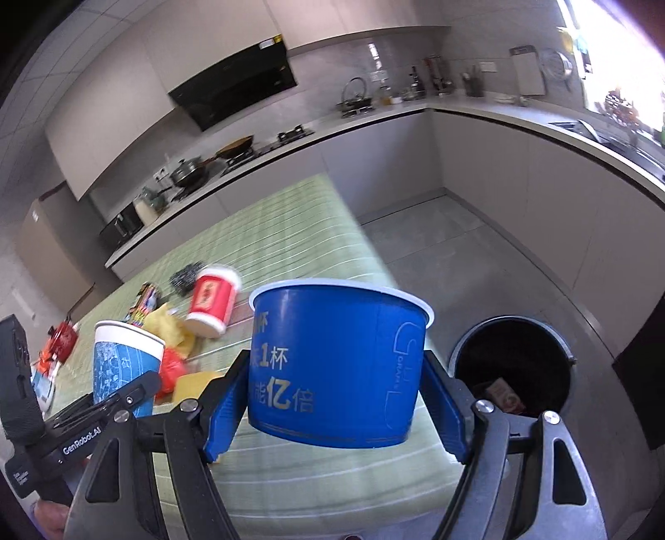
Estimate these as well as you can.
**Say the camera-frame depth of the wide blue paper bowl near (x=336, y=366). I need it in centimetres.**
7.9 centimetres

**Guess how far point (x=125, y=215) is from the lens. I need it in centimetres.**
165.2 centimetres

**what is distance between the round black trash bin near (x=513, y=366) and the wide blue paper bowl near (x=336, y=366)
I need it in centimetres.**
50.0 centimetres

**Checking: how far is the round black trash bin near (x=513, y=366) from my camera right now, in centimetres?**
40.1 centimetres

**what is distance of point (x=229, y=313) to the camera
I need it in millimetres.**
318 millimetres

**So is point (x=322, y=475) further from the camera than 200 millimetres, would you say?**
no

